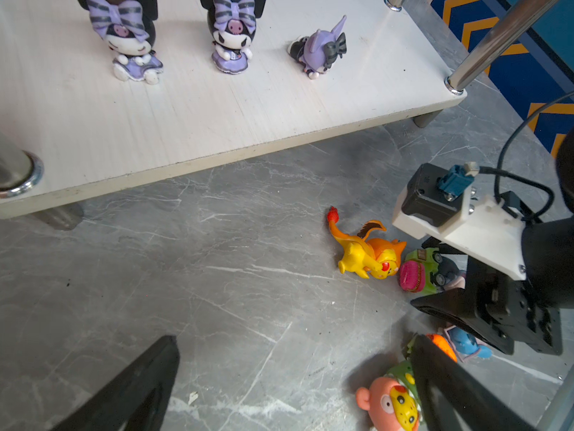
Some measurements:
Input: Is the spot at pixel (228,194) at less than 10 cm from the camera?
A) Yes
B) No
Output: B
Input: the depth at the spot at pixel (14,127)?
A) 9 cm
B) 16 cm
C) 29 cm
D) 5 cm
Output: B
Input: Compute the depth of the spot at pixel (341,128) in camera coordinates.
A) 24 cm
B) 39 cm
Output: A
